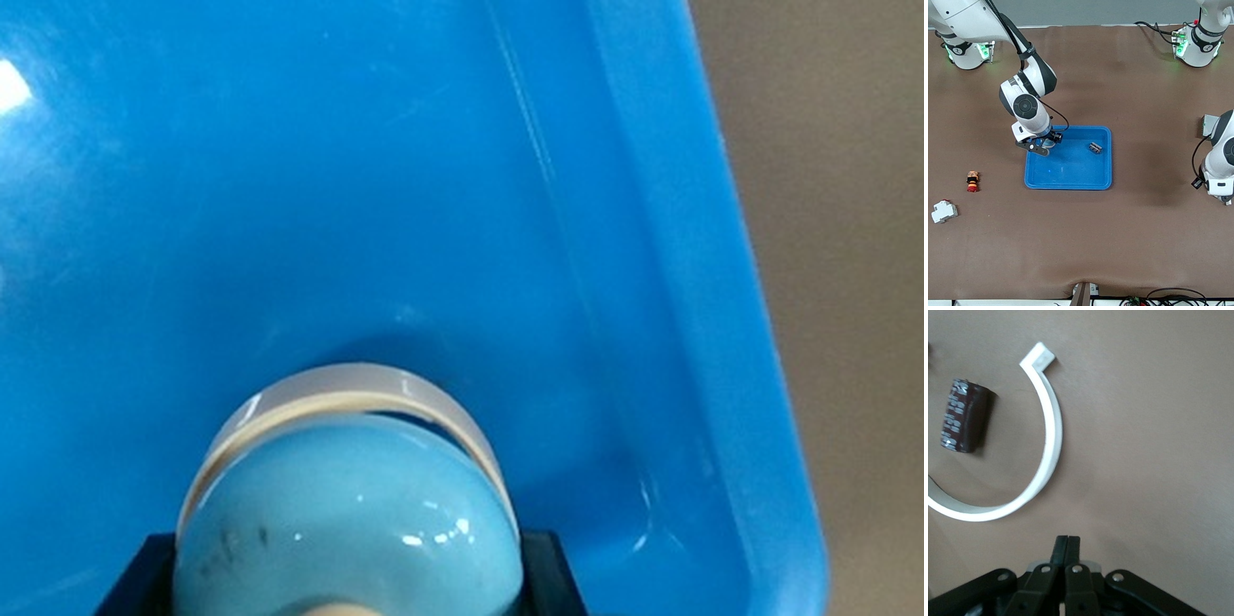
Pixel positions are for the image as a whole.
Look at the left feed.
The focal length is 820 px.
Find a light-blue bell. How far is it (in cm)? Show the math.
Location: (348, 553)
Edge pixels: (176, 567), (524, 567)
Size in pixels = 524 − 176 = 348 px
Real size ≈ 5.4 cm
Depth = focal length × real size / size in pixels = 820 × 5.4 / 348 = 12.7 cm
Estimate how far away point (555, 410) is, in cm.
16.8
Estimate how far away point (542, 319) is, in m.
0.163
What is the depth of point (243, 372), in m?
0.166
